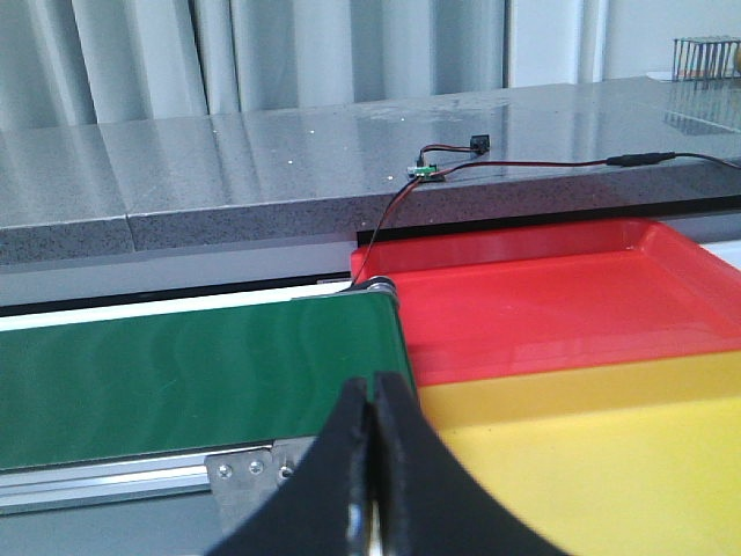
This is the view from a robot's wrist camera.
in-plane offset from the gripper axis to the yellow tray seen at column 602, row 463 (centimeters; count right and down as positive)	[14, 16]
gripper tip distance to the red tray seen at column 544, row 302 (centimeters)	44
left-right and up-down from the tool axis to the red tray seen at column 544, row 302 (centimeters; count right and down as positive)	[16, 15]
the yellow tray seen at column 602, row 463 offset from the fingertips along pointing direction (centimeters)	18
